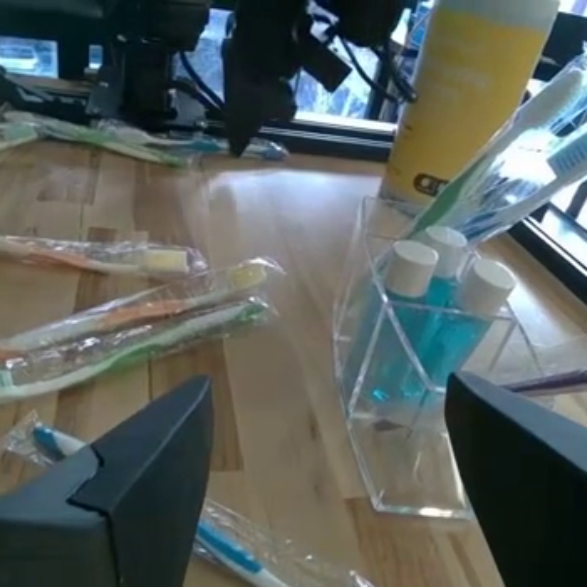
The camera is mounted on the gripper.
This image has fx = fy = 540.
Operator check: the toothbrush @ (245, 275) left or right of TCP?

Left

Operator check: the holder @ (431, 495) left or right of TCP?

Right

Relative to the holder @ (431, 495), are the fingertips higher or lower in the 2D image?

Higher

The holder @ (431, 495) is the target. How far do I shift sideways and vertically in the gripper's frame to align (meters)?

Right 0.059 m, down 0.126 m

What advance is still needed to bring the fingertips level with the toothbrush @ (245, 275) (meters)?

0.259 m

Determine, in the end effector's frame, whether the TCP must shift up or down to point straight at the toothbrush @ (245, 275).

Down

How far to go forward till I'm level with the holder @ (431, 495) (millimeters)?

117 mm

